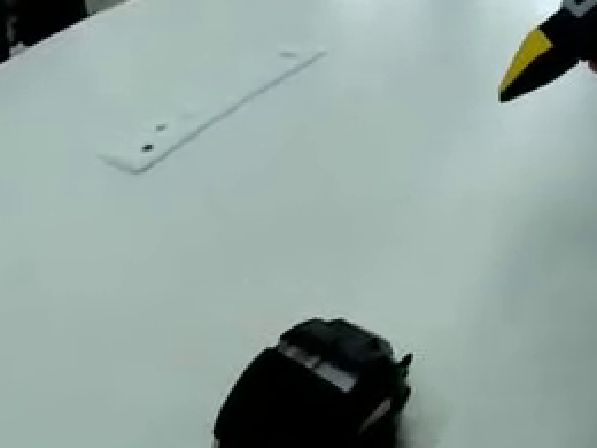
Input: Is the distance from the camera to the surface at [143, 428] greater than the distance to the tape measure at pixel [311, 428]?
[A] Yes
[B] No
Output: A
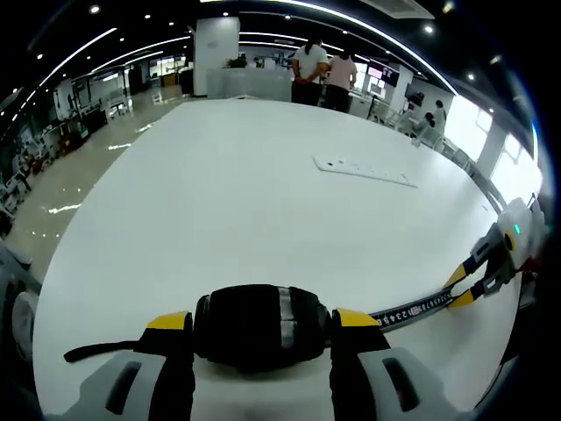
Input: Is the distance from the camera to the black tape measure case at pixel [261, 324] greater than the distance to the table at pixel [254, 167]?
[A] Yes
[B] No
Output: B
